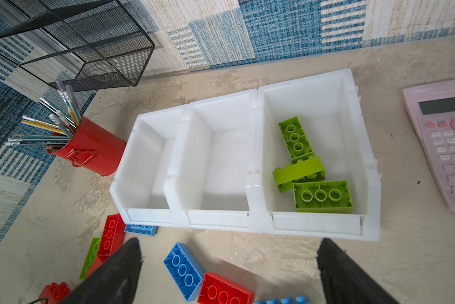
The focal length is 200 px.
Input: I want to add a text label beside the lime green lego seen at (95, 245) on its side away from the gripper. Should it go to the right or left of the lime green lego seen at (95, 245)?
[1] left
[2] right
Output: 1
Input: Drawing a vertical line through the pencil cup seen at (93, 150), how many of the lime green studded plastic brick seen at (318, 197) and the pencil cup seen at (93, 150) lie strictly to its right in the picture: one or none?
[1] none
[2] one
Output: 2
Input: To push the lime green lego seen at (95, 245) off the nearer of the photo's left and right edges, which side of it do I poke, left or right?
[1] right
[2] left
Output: 1
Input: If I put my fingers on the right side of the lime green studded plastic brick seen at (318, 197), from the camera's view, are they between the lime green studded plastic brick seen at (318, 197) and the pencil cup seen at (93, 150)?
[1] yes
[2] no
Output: 2
